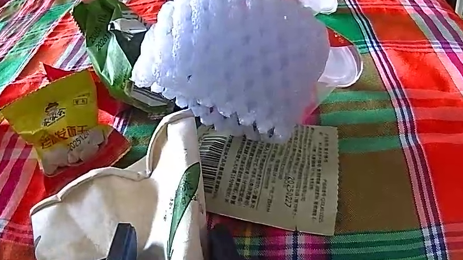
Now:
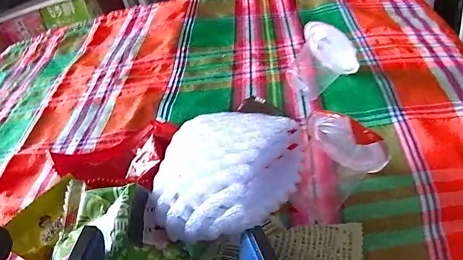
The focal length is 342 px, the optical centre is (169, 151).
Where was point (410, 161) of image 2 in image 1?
[385, 81]
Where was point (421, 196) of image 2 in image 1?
[396, 109]
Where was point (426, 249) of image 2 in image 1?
[403, 154]
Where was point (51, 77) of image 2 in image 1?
[48, 22]
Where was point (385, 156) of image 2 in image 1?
[358, 69]
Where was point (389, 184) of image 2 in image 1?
[363, 97]
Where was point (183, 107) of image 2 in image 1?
hidden
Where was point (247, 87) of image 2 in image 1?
hidden
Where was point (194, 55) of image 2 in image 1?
out of view
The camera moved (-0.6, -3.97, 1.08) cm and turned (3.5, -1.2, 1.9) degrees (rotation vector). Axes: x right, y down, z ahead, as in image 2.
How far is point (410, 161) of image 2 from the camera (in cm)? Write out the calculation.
Match in image 1: (385, 81)
Lens distortion: too large to triangulate
Depth ≈ 15.4 cm
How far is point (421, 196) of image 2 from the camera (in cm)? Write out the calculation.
Match in image 1: (396, 109)
Lens distortion: too large to triangulate
Depth ≈ 13.8 cm
